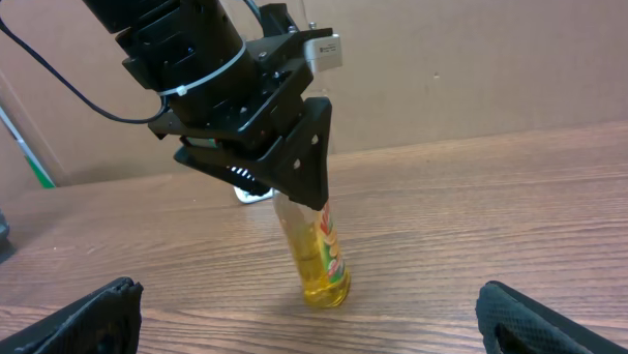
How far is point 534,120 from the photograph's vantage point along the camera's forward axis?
542 millimetres

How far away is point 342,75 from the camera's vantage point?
585 mm

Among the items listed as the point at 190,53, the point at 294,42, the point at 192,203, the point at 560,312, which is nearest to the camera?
the point at 190,53

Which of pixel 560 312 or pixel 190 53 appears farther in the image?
pixel 560 312

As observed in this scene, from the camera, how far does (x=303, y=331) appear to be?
0.308 m

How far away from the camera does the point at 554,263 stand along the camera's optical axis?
307mm

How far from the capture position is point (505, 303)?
82 mm

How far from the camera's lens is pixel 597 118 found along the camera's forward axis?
51.8 cm

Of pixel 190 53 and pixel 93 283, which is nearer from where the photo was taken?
pixel 190 53

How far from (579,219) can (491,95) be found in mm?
263

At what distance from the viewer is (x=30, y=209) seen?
78.5 centimetres

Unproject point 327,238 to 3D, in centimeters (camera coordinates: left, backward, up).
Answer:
(-1.2, -30.1, -5.5)

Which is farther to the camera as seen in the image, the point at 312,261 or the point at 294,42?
the point at 312,261

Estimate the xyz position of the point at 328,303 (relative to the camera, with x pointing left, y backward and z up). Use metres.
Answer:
(-0.014, -0.323, -0.121)

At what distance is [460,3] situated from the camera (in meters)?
0.488

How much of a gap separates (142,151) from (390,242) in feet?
2.159

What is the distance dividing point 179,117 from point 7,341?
0.490 feet

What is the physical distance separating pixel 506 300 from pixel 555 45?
1.821 feet

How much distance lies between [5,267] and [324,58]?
64.9 centimetres

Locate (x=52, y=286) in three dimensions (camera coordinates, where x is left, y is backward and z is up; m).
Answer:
(0.368, -0.474, -0.154)

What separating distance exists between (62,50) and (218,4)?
0.757 metres

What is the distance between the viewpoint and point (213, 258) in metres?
0.443

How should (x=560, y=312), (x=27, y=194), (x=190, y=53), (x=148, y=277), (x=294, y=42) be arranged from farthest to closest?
(x=27, y=194), (x=148, y=277), (x=560, y=312), (x=294, y=42), (x=190, y=53)
